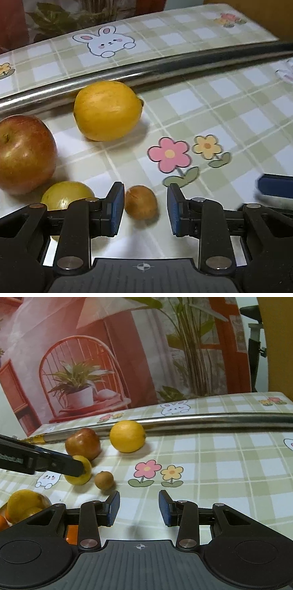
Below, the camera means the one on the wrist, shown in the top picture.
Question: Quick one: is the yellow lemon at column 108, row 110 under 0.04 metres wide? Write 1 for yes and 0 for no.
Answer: 0

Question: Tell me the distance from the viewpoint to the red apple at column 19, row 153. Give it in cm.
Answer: It's roughly 17 centimetres from the lens.

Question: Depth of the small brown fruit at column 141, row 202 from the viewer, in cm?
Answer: Close to 19 centimetres.

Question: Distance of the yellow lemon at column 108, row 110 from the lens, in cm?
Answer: It's 21 centimetres away.

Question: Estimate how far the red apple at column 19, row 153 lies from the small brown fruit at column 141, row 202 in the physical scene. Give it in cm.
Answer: 10 centimetres or so.

